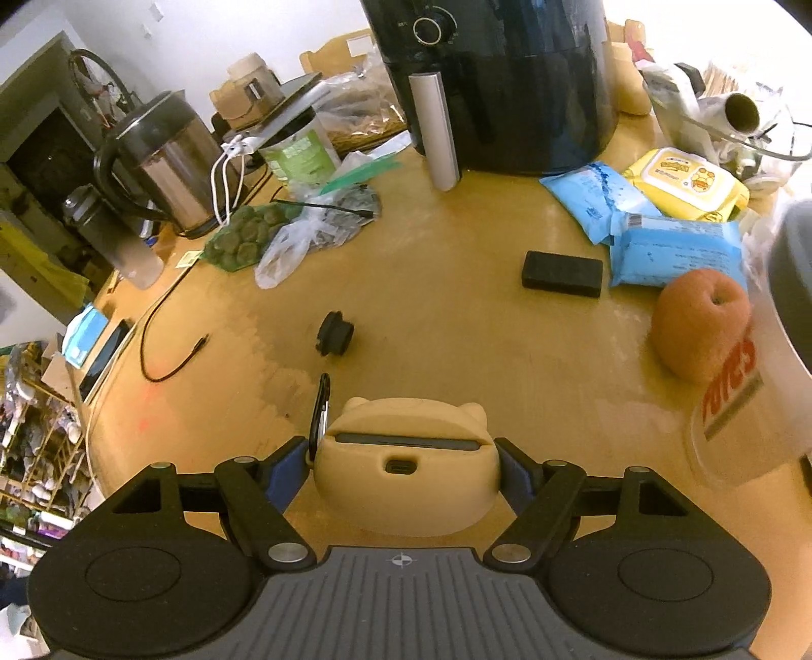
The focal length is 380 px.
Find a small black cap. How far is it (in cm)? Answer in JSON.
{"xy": [334, 335], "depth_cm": 31.6}
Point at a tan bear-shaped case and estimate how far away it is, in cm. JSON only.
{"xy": [406, 467], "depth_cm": 11.1}
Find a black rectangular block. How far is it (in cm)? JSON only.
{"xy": [562, 274], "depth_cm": 28.7}
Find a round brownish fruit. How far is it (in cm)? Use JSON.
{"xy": [701, 325], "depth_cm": 18.2}
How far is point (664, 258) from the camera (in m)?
0.241
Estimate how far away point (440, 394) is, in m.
0.286
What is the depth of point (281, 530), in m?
0.063
